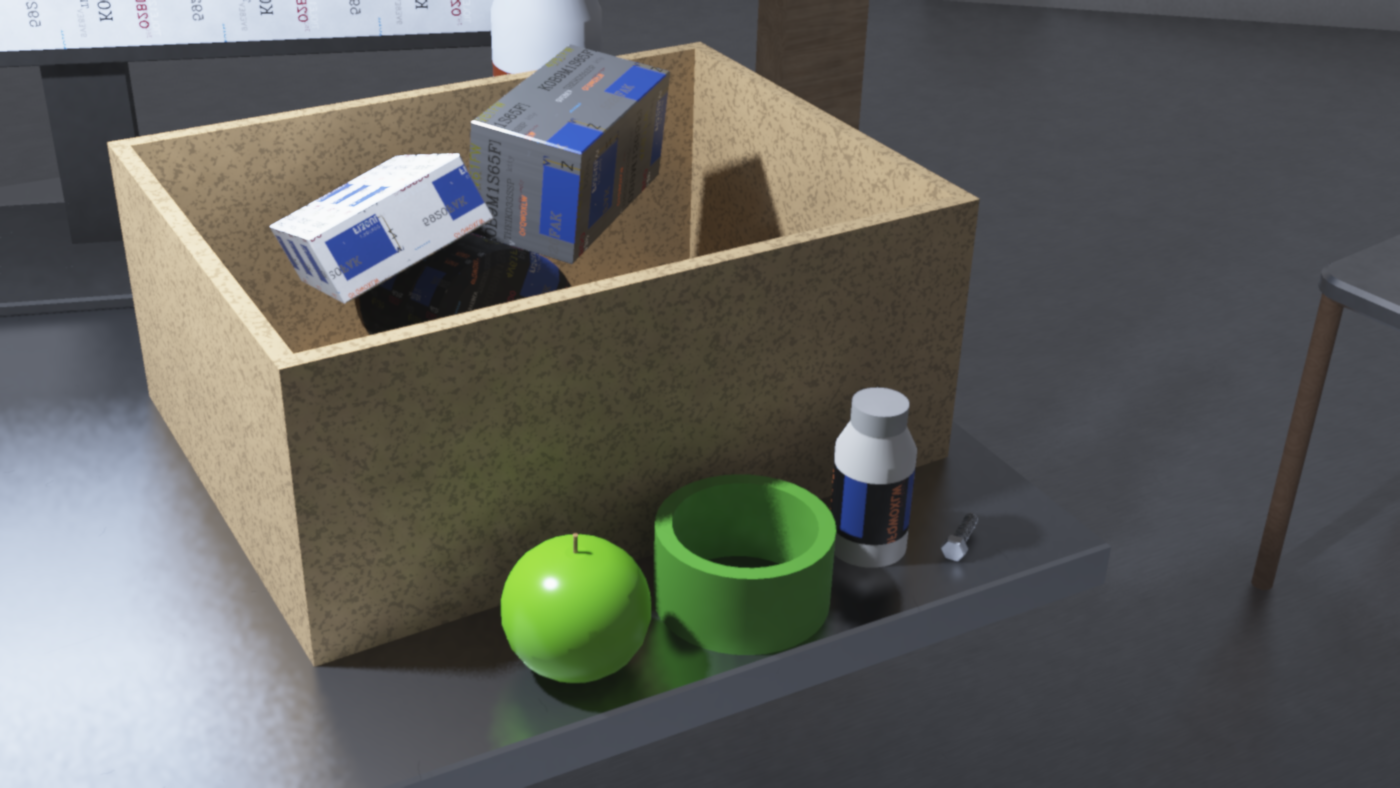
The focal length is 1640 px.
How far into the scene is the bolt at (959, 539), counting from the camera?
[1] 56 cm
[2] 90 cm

2

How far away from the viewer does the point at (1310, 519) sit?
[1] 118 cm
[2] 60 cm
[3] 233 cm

3

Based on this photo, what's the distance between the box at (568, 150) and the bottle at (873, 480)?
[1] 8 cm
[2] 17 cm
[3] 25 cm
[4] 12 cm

3

